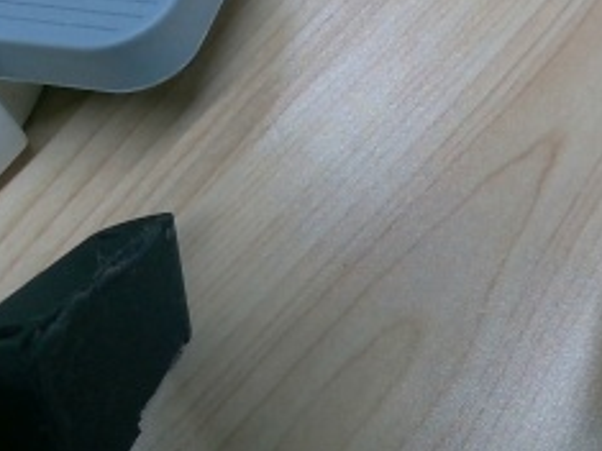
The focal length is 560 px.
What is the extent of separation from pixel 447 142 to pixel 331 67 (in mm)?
32

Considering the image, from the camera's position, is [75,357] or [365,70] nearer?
[75,357]

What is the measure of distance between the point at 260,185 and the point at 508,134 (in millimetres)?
53

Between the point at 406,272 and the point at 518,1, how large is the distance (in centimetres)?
7.5

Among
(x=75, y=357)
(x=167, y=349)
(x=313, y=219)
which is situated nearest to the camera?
(x=75, y=357)

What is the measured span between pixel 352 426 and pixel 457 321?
2.6 centimetres

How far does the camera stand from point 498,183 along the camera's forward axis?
0.355 feet

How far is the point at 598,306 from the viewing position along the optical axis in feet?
0.309

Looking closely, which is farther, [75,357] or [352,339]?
[352,339]

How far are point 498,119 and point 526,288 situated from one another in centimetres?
3.8

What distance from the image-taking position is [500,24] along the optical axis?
126 millimetres

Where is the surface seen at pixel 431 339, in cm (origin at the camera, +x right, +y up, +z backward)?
(2.3, -2.0, -9.6)

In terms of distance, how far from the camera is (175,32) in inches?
3.78

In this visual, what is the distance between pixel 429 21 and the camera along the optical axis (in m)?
0.129

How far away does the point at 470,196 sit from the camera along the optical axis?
0.108 meters

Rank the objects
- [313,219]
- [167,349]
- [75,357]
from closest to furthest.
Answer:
[75,357]
[167,349]
[313,219]

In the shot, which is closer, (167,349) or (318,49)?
(167,349)

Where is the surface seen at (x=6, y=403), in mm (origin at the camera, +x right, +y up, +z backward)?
(-31, -19, -63)

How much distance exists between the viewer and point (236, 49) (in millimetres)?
132

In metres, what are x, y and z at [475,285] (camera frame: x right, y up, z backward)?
(0.032, -0.011, -0.100)

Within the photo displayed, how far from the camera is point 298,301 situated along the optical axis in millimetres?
103

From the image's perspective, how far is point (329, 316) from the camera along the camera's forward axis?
101 mm

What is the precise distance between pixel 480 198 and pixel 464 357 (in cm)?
3.2
